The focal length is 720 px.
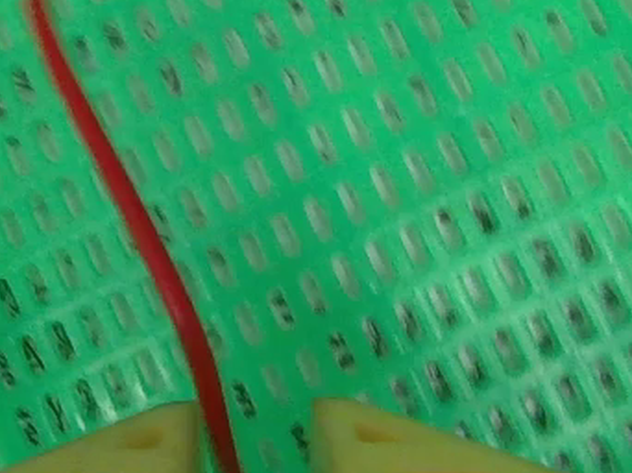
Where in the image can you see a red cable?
[106, 161]

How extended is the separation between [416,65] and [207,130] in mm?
40

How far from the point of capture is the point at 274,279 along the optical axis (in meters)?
0.134

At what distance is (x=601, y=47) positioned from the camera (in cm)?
13.0

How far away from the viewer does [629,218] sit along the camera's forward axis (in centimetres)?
13.2

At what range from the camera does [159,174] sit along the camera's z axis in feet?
0.435

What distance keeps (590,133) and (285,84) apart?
0.055 m

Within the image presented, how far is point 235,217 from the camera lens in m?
0.133

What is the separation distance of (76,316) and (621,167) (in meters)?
0.102

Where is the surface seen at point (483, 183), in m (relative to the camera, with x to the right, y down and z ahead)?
(0.030, -0.010, 0.132)

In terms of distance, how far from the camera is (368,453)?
0.078 metres

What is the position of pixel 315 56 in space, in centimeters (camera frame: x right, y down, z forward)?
(0.0, -3.3, 13.1)

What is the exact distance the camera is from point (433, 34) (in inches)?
5.14

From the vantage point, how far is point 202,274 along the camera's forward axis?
5.26 inches

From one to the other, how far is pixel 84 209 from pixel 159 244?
0.016 meters
